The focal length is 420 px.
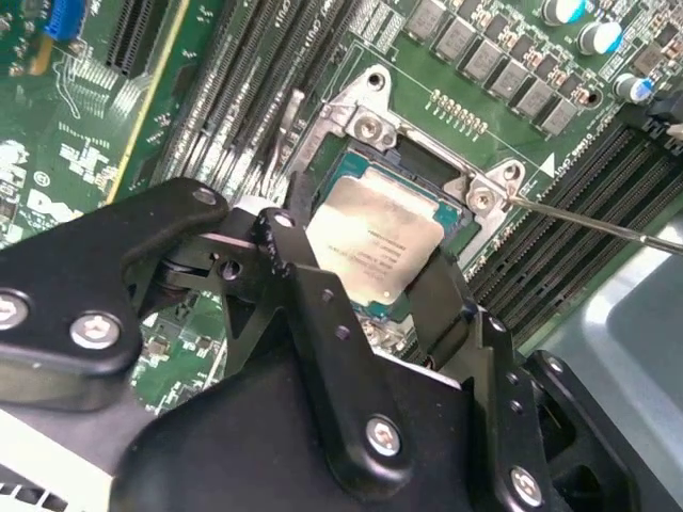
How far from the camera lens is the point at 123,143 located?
0.14 metres

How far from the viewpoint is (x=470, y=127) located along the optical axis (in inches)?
5.53

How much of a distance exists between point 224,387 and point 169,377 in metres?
0.15

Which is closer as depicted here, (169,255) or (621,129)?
(169,255)

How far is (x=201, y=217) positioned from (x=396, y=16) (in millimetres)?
84

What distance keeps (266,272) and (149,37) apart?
82 millimetres

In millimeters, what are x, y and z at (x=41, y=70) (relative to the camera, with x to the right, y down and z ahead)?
(-90, -55, 125)

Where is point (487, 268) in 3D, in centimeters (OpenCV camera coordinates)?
(5.8, 0.6, 16.5)

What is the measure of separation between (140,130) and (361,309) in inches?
3.92

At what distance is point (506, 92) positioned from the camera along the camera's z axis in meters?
0.13

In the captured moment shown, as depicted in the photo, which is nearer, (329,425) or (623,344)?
(329,425)

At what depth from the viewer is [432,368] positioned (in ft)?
0.40

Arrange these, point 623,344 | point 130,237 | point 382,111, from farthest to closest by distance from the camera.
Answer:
point 623,344
point 382,111
point 130,237

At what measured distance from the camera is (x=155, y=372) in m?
0.19

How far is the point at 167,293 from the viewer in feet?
0.32

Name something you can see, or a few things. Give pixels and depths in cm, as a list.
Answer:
- thin steel lever (598, 223): 14.9 cm
- cpu (372, 240): 14.8 cm

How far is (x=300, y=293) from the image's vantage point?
0.273ft

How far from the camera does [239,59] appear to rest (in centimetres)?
12.9
